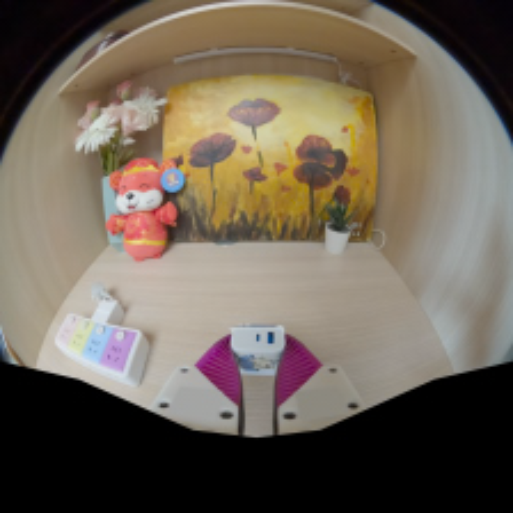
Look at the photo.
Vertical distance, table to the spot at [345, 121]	30 centimeters
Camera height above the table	24 centimeters
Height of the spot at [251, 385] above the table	0 centimeters
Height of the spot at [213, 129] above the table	26 centimeters
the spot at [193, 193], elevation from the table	12 centimeters
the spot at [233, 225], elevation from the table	4 centimeters
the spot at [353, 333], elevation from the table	0 centimeters
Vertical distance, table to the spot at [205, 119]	29 centimeters
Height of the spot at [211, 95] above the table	35 centimeters
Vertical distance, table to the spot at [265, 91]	35 centimeters
